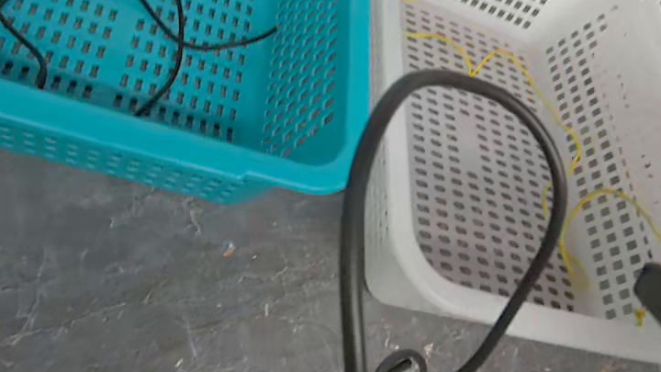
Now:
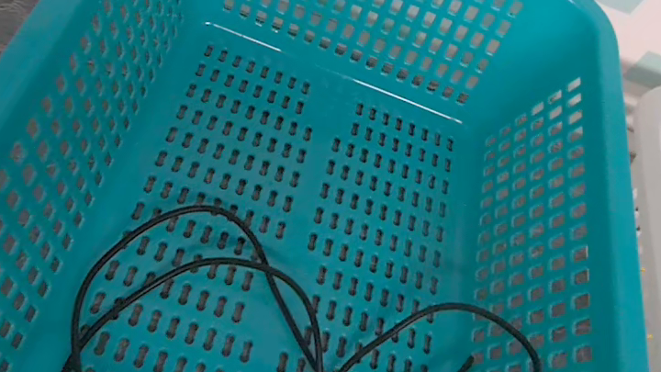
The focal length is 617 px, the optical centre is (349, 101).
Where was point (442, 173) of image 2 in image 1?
out of view
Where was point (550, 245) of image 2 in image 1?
out of view
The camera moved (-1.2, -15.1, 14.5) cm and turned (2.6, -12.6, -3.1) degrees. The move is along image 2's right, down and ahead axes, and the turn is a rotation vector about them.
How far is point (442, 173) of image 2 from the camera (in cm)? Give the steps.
In image 1: out of view, so can't triangulate
Estimated depth: about 38.3 cm
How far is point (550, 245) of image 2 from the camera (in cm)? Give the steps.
In image 1: out of view, so can't triangulate
Estimated depth: about 29.6 cm
